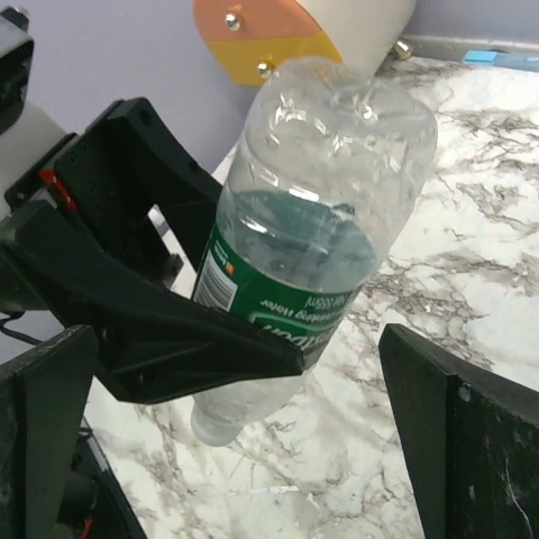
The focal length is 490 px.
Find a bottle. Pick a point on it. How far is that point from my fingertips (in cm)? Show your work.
Where the fingertips would meet: at (235, 333), depth ≈ 14.9 cm
Bottle: at (331, 165), depth ≈ 14.9 cm
Ahead = object depth − fingertip depth = 14.9 − 14.9 = 0.0 cm
Right of the fingertips ≈ 3.0 cm
Down from the fingertips ≈ -5.1 cm
Straight-line distance = √(ahead² + right² + down²) = √(0.0² + 3.0² + (-5.1)²) = 5.9 cm
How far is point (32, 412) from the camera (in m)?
0.106
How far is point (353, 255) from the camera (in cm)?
16.6
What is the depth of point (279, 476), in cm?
50.6
